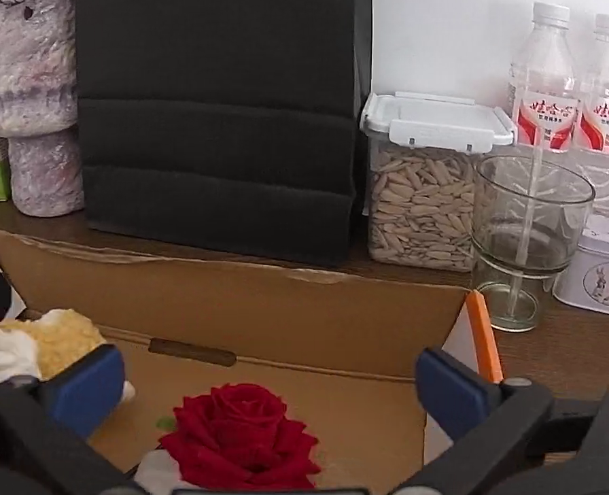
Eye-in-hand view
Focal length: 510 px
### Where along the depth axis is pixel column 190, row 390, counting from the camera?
286 mm

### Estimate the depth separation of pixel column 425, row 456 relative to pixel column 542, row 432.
163 mm

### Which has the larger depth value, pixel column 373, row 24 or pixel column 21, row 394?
pixel column 373, row 24

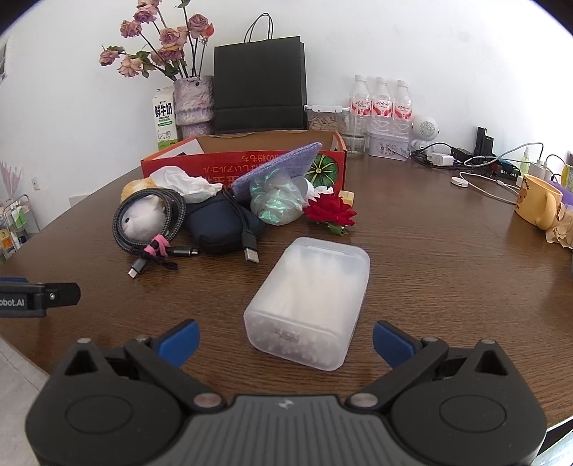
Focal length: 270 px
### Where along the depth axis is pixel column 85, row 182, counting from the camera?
984 mm

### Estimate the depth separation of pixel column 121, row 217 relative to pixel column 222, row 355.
100 mm

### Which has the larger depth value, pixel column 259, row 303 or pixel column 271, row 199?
pixel column 271, row 199

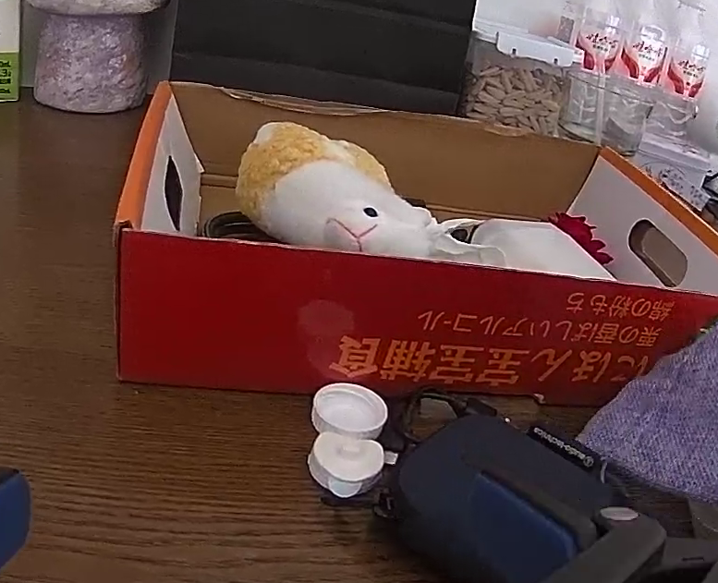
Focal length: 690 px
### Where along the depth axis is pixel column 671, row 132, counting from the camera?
712 mm

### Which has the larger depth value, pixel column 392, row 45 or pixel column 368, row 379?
pixel column 392, row 45

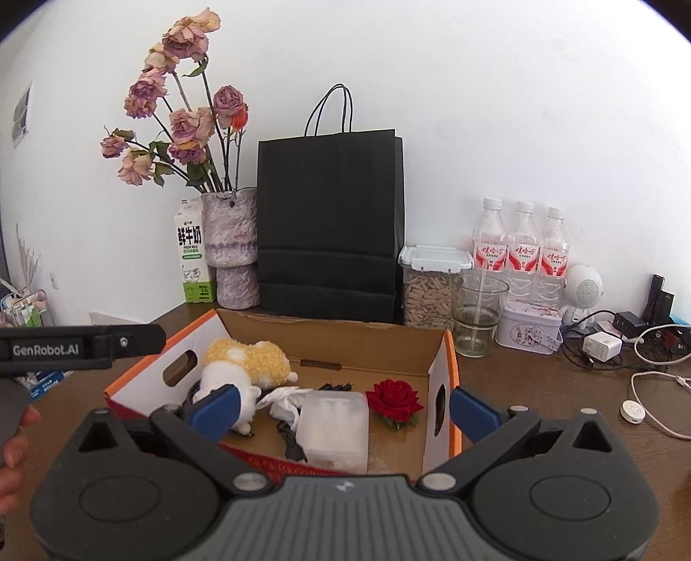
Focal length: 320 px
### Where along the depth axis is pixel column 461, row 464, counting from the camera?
62 mm

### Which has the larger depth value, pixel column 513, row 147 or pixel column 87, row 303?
pixel column 87, row 303

